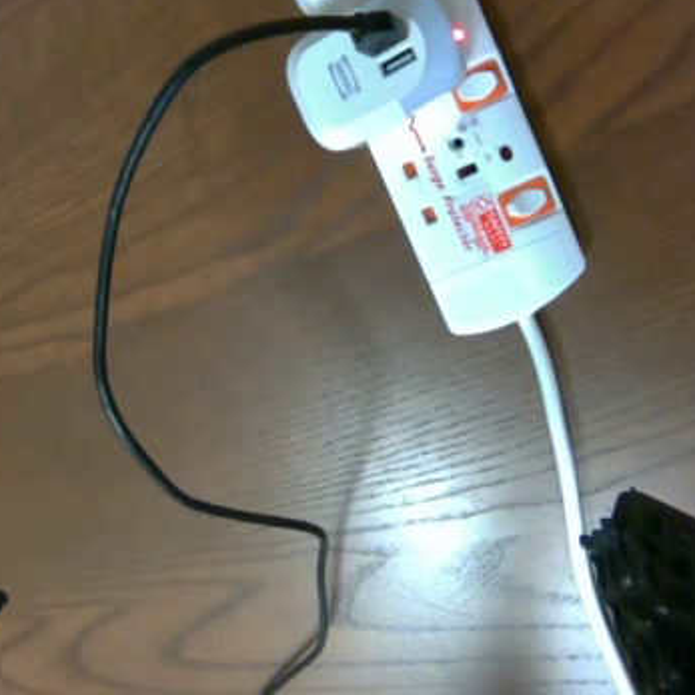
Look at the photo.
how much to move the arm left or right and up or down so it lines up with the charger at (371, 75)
0.046 m to the right; 0.057 m up
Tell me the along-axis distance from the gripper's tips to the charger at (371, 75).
about 0.205 m
